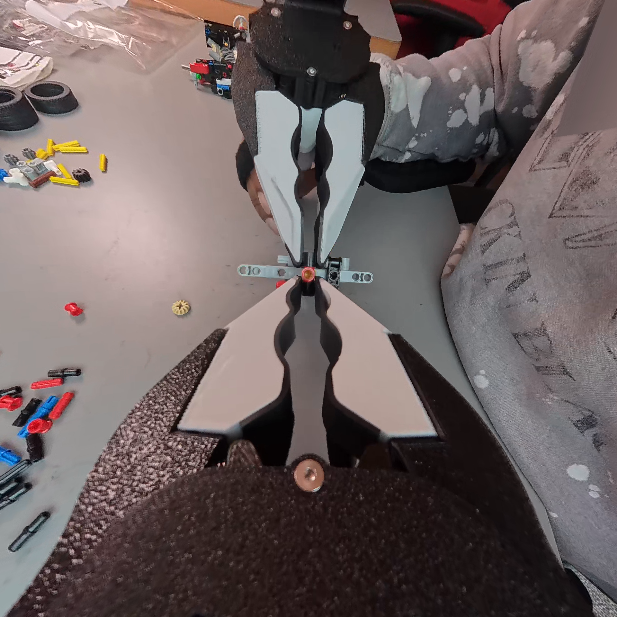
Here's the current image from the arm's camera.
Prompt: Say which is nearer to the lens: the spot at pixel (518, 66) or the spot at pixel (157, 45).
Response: The closer one is the spot at pixel (518, 66).

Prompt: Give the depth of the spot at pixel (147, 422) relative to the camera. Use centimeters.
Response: The spot at pixel (147, 422) sits about 6.5 centimetres away.

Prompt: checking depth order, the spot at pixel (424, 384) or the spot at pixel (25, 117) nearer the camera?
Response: The nearer one is the spot at pixel (424, 384).

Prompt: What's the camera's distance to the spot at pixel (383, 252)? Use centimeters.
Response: The spot at pixel (383, 252) sits about 26.7 centimetres away.

